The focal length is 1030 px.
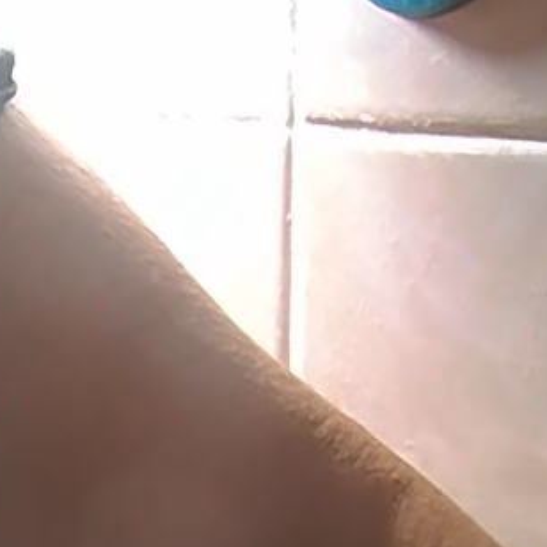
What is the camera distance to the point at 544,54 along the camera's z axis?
239mm

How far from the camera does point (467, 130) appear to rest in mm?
258

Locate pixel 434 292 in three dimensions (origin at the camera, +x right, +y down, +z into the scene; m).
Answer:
(0.043, 0.005, 0.273)

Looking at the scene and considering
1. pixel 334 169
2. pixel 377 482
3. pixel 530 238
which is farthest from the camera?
pixel 334 169

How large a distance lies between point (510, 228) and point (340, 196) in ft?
0.16

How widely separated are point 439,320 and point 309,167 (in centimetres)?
5.6

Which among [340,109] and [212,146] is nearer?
[340,109]

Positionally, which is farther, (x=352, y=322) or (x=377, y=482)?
(x=352, y=322)

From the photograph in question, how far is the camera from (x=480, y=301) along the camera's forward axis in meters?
0.27

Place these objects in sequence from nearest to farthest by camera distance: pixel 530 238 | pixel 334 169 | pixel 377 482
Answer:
pixel 377 482, pixel 530 238, pixel 334 169

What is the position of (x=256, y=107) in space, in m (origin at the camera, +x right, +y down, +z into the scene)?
(-0.005, -0.047, 0.293)

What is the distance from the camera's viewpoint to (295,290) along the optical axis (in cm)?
29.6

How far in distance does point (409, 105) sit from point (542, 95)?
0.114 feet

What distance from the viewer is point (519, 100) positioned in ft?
0.81

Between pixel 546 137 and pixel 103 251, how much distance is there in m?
0.12

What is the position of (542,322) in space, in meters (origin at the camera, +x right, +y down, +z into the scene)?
(0.067, 0.012, 0.257)

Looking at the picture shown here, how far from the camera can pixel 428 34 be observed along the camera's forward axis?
0.26 meters

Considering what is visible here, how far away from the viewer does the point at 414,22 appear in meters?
0.26

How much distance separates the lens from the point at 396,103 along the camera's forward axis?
26.4 centimetres

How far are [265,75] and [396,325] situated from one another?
0.08 metres

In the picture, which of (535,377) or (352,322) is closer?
(535,377)

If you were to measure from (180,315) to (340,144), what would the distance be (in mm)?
98

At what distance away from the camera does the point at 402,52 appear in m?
0.26
